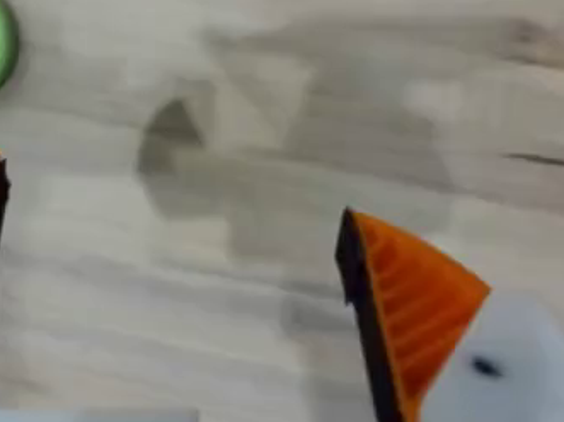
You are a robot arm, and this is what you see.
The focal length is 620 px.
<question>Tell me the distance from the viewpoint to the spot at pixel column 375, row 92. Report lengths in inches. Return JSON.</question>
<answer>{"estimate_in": 16.3}</answer>
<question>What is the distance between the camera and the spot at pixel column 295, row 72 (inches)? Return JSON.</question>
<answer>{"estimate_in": 16.1}</answer>
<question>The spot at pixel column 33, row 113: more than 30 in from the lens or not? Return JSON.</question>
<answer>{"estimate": false}</answer>
